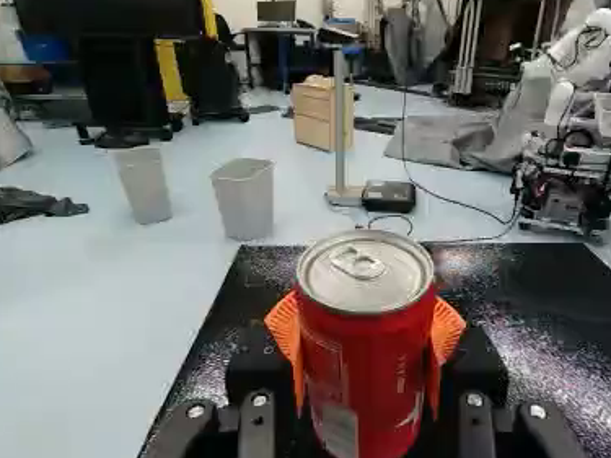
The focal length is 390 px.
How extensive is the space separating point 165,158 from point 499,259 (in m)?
3.55

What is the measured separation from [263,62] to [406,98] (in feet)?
9.02

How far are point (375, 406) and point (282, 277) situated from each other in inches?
12.13

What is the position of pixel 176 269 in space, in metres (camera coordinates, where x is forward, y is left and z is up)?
(2.010, 0.614, -0.200)

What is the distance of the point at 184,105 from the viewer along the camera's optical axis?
197.75 inches

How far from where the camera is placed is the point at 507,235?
2.10 meters

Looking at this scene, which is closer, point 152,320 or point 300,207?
point 152,320

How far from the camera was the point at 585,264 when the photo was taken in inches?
17.18

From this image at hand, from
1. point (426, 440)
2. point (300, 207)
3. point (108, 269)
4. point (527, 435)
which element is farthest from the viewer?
point (300, 207)

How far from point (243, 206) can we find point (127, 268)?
62.2 cm

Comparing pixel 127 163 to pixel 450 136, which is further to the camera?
pixel 450 136

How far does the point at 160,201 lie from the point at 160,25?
6.115 feet

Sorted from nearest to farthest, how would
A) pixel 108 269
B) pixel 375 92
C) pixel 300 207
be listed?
pixel 108 269, pixel 300 207, pixel 375 92

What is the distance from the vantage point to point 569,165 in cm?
186.5

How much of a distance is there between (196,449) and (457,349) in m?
0.09

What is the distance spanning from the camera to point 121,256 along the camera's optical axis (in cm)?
215.8

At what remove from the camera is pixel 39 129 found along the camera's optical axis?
486.1cm

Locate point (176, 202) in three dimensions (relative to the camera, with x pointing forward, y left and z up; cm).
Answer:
(277.2, 84.1, 17.0)

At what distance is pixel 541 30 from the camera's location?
3857 millimetres

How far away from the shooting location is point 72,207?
105.72 inches

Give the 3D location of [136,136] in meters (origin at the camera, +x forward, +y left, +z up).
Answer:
(4.191, 1.646, 0.912)

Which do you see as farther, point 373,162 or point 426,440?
point 373,162

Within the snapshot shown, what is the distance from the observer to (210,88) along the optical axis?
466.5 centimetres
